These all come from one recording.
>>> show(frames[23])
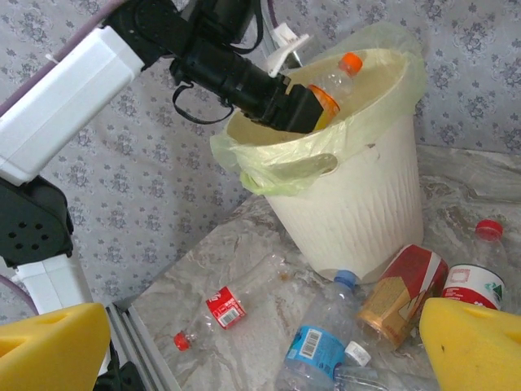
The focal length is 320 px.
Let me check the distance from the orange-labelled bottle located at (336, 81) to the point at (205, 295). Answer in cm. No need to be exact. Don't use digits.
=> Forty-eight centimetres.
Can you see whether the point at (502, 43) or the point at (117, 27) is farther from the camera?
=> The point at (502, 43).
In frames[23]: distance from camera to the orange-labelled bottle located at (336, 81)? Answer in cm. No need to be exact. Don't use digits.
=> Forty-four centimetres.
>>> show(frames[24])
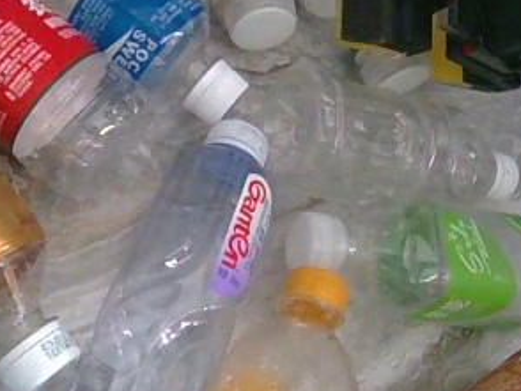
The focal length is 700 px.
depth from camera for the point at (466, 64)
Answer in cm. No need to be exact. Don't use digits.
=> Thirty-seven centimetres.
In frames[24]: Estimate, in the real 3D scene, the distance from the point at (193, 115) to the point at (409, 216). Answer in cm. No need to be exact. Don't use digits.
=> Twelve centimetres.
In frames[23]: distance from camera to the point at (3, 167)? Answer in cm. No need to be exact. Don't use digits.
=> Thirty centimetres.
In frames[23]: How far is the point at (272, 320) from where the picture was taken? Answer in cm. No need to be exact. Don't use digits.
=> Fifty-five centimetres.
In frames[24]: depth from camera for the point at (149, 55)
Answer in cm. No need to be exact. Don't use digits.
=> Thirty-three centimetres.
